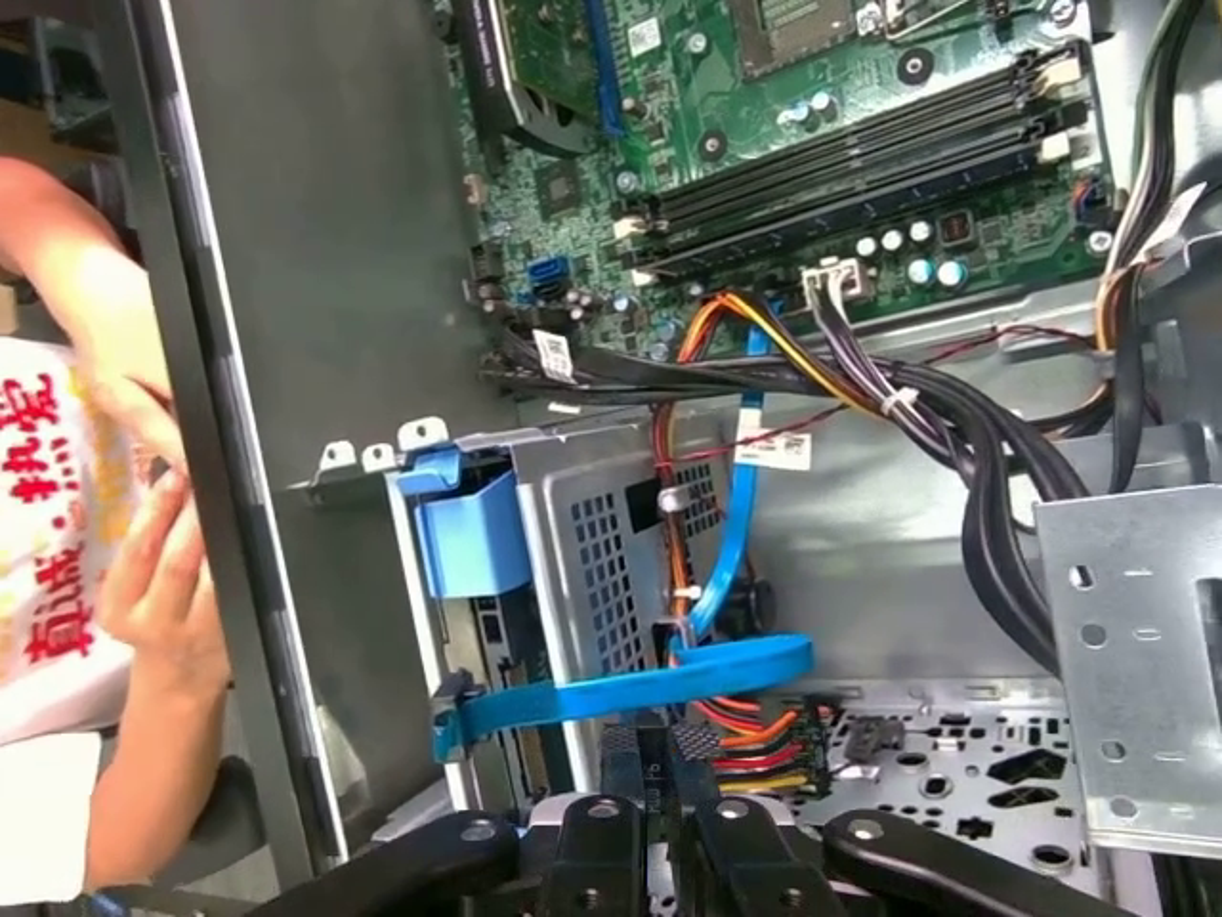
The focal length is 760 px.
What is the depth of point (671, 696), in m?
0.157
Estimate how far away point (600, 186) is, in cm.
31.9
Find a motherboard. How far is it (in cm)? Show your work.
Position in the image: (673, 151)
Edge pixels: (464, 180), (1110, 180)
Apparent size = 1110 - 464 = 646 px
Physical size ≈ 25.2 cm
Distance = focal length · physical size / apparent size = 760 · 25.2 / 646 = 29.6 cm
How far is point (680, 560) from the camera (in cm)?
25.9
